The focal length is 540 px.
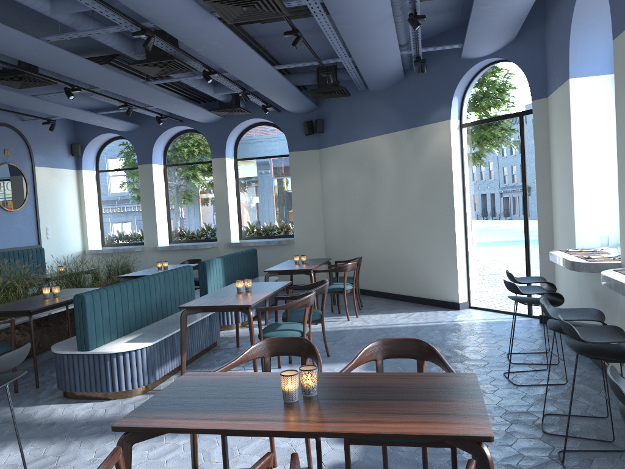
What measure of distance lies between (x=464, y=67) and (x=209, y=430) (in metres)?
6.49

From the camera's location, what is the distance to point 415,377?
249 centimetres

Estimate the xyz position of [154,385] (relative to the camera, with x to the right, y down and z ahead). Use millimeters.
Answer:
(-1457, 1395, 4999)

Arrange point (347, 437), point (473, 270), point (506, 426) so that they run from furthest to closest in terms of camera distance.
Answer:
point (473, 270), point (506, 426), point (347, 437)

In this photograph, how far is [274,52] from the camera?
799cm

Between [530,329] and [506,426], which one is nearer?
[506,426]

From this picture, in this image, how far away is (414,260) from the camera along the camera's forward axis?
27.4 feet

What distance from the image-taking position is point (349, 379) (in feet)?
8.28

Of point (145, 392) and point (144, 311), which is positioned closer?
point (145, 392)

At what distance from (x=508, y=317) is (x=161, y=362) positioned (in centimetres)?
441

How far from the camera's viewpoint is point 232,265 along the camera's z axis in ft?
26.8

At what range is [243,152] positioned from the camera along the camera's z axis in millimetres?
11161

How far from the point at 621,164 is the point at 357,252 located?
5788 mm

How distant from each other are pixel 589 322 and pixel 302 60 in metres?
5.68

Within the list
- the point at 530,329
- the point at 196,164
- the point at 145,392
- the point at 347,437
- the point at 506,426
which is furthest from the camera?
the point at 196,164

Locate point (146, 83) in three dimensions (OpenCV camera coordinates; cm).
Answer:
(-237, -215, 770)

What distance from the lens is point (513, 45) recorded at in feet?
21.7

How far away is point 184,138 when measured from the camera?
37.5ft

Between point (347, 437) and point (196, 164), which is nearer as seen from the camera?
point (347, 437)

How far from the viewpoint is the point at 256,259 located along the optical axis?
925cm

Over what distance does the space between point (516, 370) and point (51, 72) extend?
6983 millimetres

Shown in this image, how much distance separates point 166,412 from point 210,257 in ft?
28.9

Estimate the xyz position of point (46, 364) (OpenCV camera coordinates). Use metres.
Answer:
(-2.98, 1.46, 6.07)
